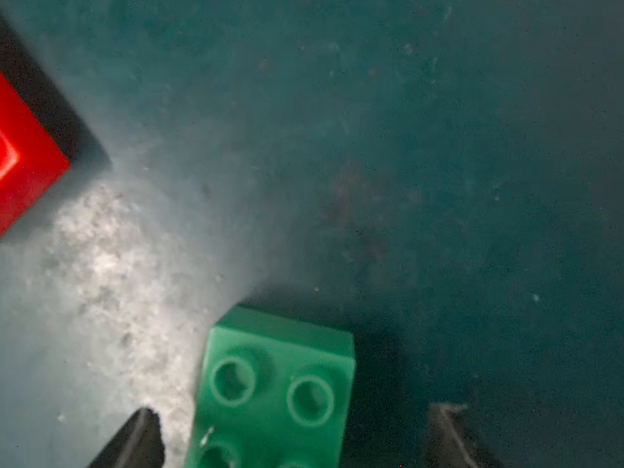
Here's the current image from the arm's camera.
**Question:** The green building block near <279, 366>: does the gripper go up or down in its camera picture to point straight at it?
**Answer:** up

